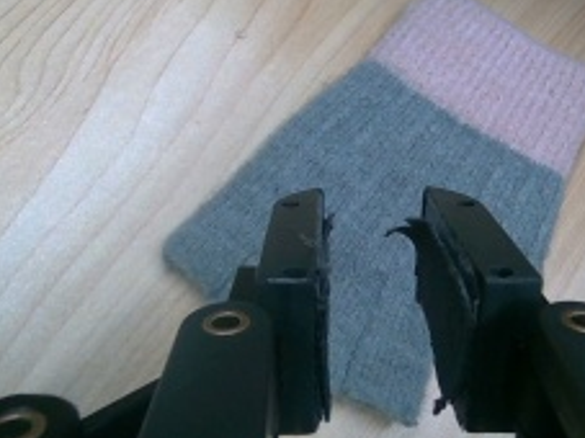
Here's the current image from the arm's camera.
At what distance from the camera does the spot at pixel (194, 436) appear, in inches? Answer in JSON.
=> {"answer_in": 2}
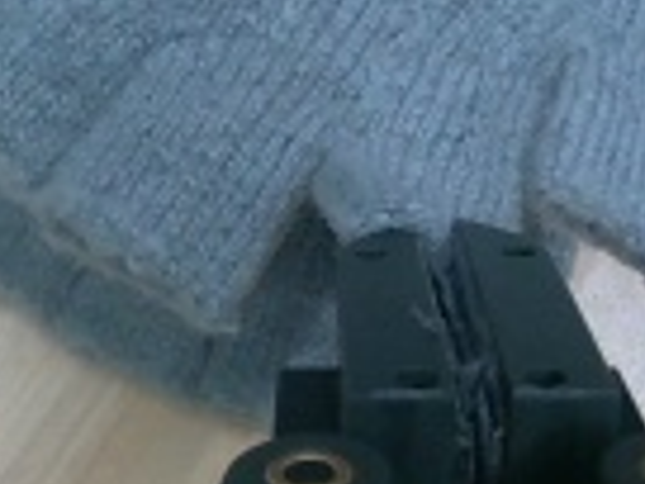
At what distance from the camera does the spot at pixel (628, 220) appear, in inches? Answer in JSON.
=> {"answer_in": 5}
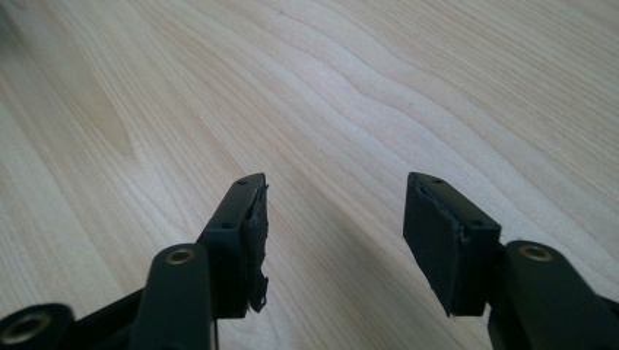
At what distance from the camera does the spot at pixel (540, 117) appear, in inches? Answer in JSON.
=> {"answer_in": 6}
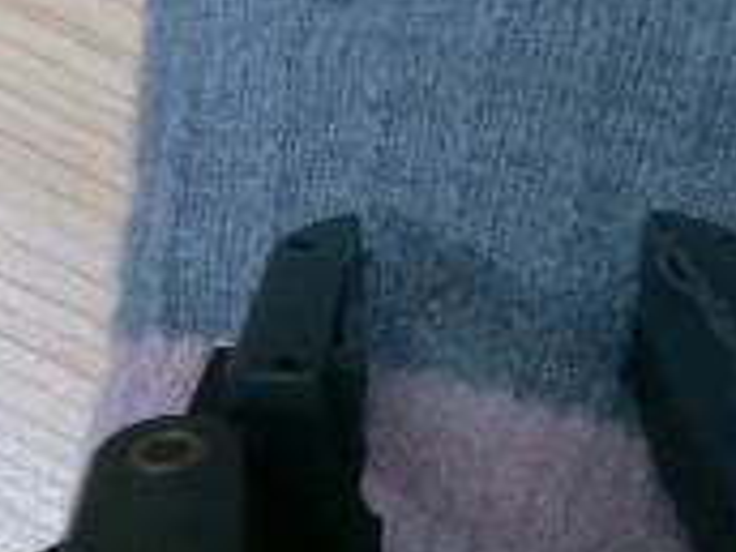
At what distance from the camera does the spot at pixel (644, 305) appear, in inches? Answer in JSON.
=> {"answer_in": 4}
